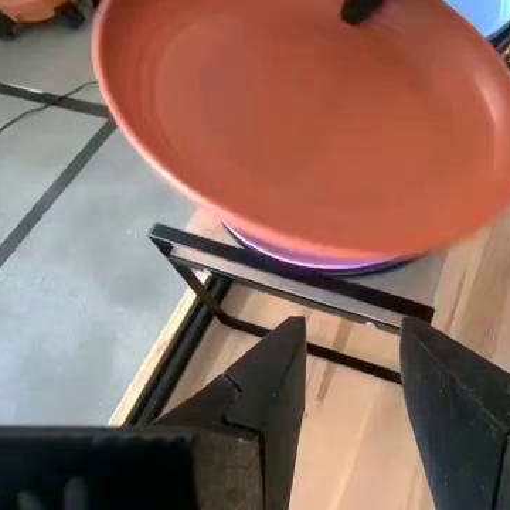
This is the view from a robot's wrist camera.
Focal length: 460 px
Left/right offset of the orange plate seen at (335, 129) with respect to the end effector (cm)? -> 0.2 centimeters to the left.
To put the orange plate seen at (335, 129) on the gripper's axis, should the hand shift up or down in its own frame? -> Up.
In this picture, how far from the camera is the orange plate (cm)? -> 22.5 centimeters.
